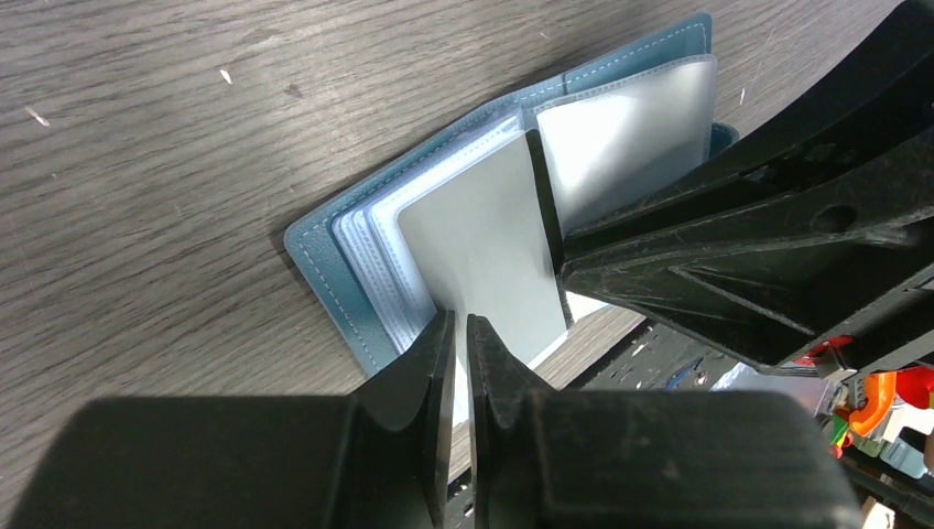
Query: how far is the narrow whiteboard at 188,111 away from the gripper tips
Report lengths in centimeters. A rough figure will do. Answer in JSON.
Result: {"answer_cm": null}
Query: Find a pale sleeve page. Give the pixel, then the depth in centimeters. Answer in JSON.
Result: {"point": [484, 243], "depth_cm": 15}
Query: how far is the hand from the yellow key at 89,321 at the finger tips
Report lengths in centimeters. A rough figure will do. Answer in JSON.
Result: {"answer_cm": null}
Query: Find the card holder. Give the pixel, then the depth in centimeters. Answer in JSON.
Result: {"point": [330, 260], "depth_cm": 13}
